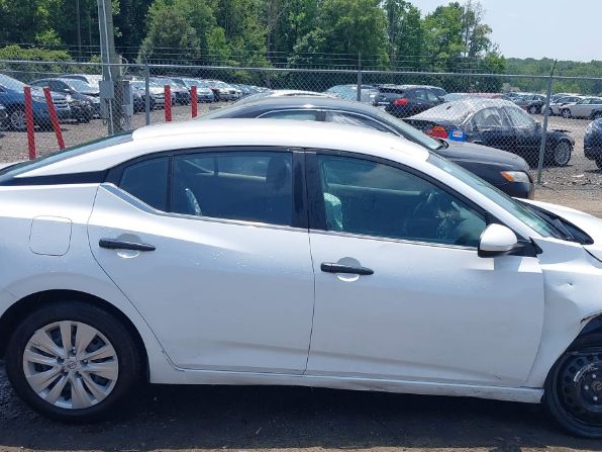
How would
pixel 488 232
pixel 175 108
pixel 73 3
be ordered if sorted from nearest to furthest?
pixel 488 232 < pixel 175 108 < pixel 73 3

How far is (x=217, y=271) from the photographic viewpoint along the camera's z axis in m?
3.96

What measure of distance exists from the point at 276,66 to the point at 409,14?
2983 centimetres

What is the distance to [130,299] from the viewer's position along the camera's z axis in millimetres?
4004

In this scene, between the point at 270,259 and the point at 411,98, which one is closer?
the point at 270,259

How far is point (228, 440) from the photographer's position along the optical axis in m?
4.09

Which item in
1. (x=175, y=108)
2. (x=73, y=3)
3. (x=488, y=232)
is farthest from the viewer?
(x=73, y=3)

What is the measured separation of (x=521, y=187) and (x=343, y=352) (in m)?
5.27

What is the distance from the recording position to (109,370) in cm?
410

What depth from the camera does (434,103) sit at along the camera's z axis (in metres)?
23.3

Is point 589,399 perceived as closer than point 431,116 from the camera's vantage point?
Yes

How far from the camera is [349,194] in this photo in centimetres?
416

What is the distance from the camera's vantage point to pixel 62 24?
76.2 meters

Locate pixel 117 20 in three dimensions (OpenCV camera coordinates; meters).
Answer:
(-18.77, -21.05, 79.54)

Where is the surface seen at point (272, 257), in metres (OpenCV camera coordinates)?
(-0.15, 0.16, 3.97)

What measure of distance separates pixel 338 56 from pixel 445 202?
41106 millimetres

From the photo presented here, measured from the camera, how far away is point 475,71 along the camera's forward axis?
41.4m

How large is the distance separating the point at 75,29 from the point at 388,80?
153 feet

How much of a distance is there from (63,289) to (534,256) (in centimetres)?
250

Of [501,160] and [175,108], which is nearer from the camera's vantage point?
[501,160]

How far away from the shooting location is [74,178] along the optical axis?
425 centimetres

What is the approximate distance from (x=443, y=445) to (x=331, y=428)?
0.63 metres

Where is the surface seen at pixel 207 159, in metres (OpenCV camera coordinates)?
(-0.51, -0.37, 4.24)
